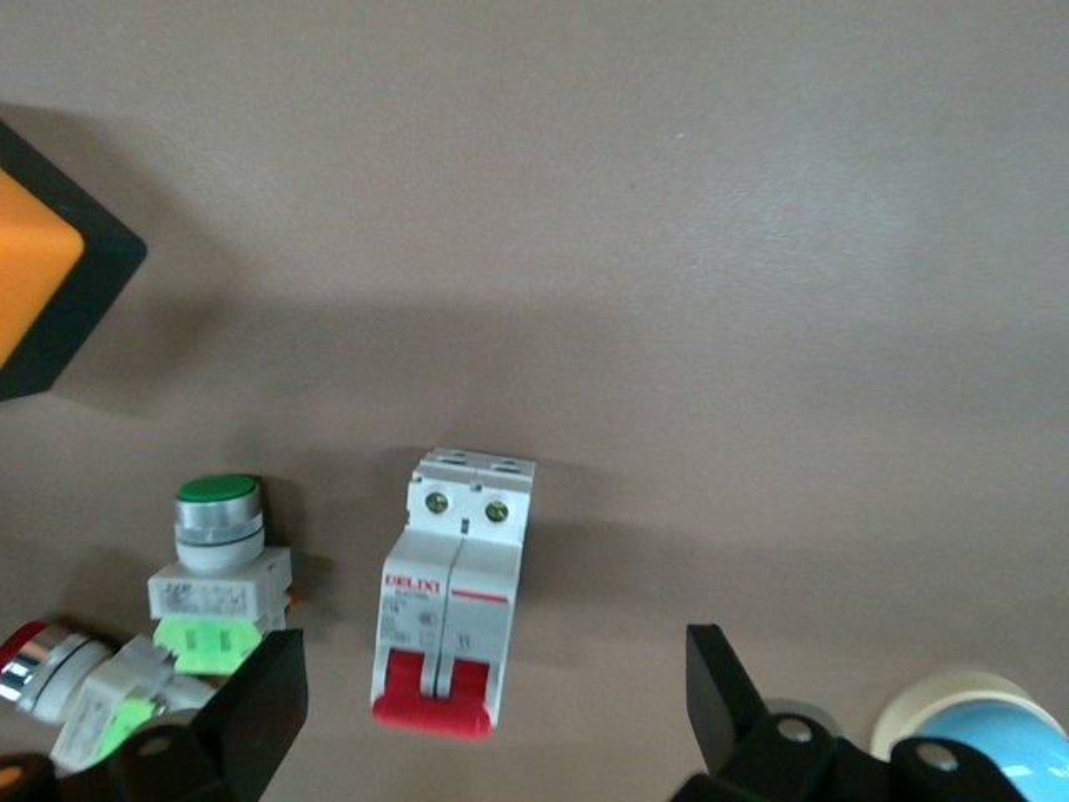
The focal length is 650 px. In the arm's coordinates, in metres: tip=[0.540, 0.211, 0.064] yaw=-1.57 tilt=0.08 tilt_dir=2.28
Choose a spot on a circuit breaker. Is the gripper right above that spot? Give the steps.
Circuit breaker: pixel (450, 610)
Where the gripper would land: (500, 618)
Offset right in the picture ≈ -0.013 m
Offset up in the picture ≈ 0.003 m
Picture right, in the arm's axes = (cos(yaw), sin(yaw)) = (cos(-1.57), sin(-1.57)) = (0.001, -1.000)
Picture up, in the arm's axes = (-sin(yaw), cos(yaw)) = (1.000, 0.001)
Move = offset right × picture right + offset up × picture up = -0.013 × (0.001, -1.000) + 0.003 × (1.000, 0.001) = (0.003, 0.013) m
New position = tip + move = (0.540, 0.211) + (0.003, 0.013) = (0.543, 0.224) m
Length of the move = √(0.003² + 0.013²) = 0.013 m
Lined up (within 0.02 m)? 0.013 < 0.02, so yes
